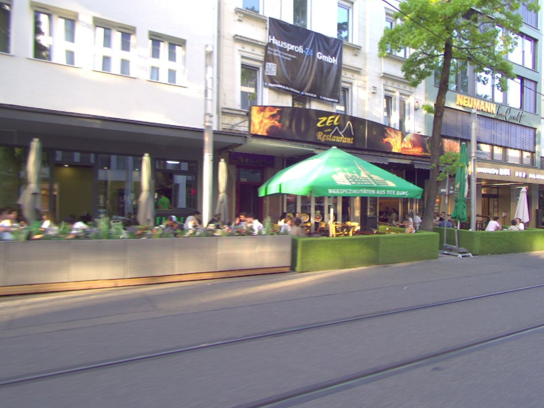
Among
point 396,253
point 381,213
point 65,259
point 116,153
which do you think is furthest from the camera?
point 381,213

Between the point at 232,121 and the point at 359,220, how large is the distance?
24.8ft

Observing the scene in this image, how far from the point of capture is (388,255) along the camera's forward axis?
10.8 metres

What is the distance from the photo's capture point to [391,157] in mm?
15053

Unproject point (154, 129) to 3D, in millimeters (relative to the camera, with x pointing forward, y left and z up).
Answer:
(10647, 3300, 2031)

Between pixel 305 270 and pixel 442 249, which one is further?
pixel 442 249

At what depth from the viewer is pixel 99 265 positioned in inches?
286

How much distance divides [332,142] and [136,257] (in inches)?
339

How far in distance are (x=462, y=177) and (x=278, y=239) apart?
32.1 ft

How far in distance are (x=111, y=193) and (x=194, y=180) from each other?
6.57 meters

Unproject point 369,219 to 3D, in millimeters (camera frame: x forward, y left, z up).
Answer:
(17492, -4688, -713)

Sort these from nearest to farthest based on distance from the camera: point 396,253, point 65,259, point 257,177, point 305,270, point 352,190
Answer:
point 65,259
point 305,270
point 352,190
point 396,253
point 257,177

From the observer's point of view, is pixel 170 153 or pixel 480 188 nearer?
pixel 170 153

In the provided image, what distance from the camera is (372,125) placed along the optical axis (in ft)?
47.9

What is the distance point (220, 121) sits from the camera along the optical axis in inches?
555

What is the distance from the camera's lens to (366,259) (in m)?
10.5

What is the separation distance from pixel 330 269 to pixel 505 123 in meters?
20.5

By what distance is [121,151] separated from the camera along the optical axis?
12517 millimetres

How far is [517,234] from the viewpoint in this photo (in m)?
14.2

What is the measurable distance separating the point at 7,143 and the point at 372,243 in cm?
1093

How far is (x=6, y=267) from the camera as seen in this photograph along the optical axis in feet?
21.8

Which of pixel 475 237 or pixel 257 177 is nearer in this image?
pixel 475 237

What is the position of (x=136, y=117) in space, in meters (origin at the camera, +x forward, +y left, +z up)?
(12.57, 4.49, 2.77)
